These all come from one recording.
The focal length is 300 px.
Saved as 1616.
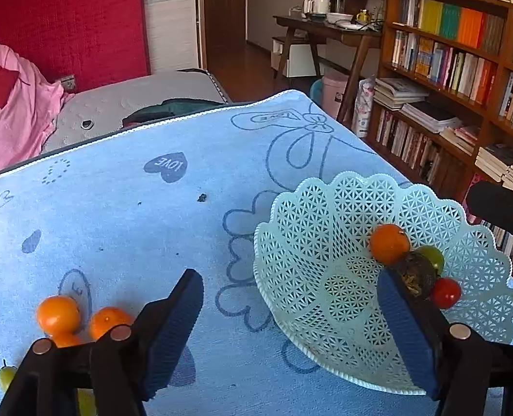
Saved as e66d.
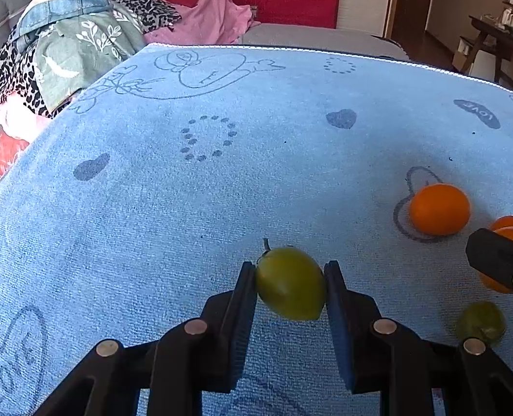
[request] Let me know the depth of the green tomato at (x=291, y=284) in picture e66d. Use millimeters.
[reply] about 108 millimeters
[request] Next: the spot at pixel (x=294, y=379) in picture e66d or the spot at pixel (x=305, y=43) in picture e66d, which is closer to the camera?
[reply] the spot at pixel (x=294, y=379) in picture e66d
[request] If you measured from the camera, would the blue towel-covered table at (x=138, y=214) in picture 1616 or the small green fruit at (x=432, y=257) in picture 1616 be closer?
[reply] the small green fruit
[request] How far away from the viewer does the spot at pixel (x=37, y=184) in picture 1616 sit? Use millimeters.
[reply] about 385 millimeters
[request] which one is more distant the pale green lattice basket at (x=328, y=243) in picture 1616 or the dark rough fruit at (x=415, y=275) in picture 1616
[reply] the pale green lattice basket
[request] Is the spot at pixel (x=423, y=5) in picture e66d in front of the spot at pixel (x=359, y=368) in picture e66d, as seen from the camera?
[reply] no
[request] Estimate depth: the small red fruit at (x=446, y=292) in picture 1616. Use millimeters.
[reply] about 202 millimeters
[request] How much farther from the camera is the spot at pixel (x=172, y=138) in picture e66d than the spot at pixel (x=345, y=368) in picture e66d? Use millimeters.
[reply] about 183 millimeters
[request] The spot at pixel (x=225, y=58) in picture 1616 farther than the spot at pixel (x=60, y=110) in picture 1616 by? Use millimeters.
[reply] about 2226 millimeters
